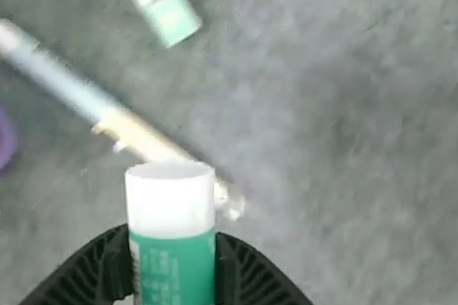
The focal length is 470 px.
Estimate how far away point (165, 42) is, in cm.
22.3
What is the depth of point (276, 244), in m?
0.250
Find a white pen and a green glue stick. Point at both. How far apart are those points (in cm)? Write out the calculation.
White pen: at (84, 104), depth ≈ 22.3 cm
Green glue stick: at (170, 262), depth ≈ 11.6 cm
Gap across the image ≈ 6.8 cm
Depth gap = 22.3 - 11.6 = 10.7 cm
Distance = √(gap across the image² + depth gap²) = √(6.8² + 10.7²) = 12.7 cm
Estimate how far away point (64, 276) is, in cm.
10.9
